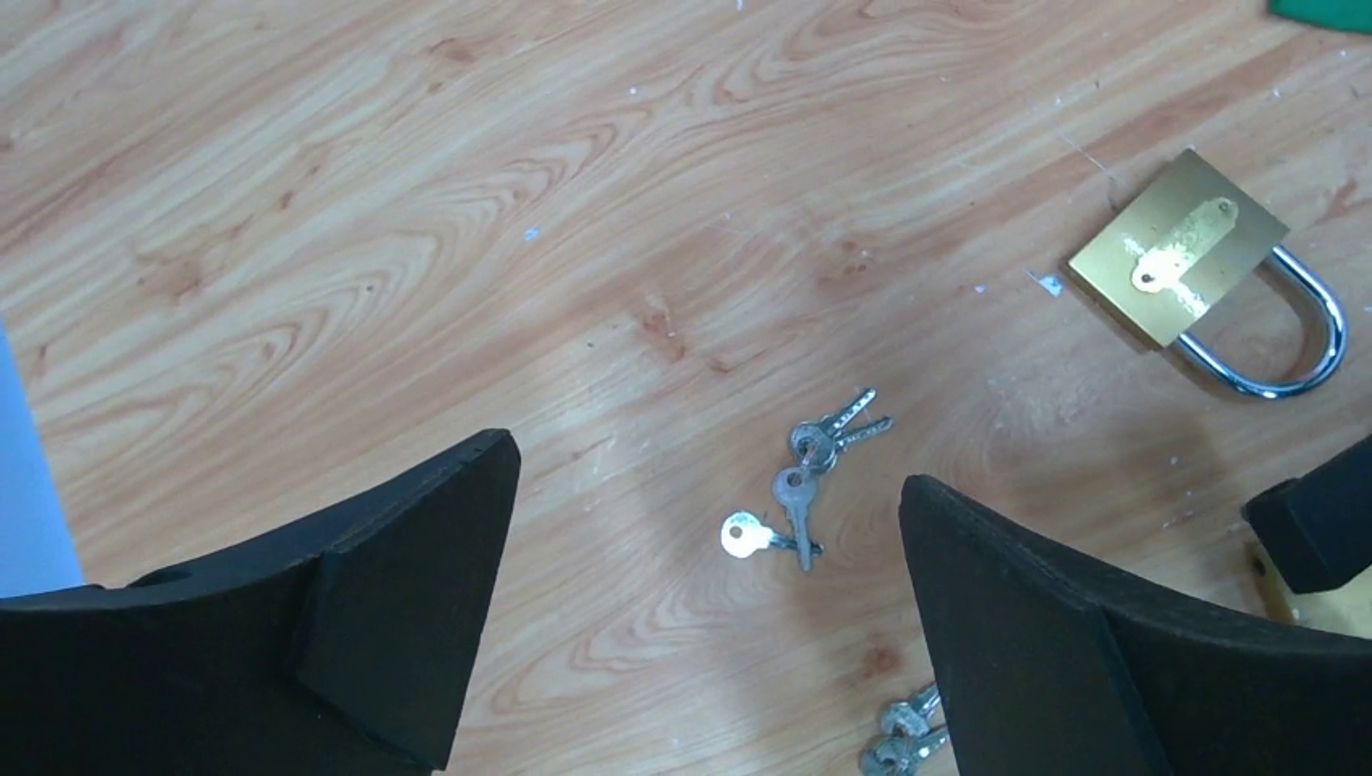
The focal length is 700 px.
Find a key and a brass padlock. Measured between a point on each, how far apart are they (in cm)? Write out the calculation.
Key: pixel (793, 485), depth ≈ 30.1 cm
Brass padlock: pixel (1193, 235), depth ≈ 27.0 cm
Gap in the image plane ≈ 18.3 cm
Depth gap = 30.1 - 27.0 = 3.1 cm
Distance = √(gap in the image plane² + depth gap²) = √(18.3² + 3.1²) = 18.6 cm
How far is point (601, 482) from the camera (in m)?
0.314
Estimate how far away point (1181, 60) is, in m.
0.292
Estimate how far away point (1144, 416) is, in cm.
28.1
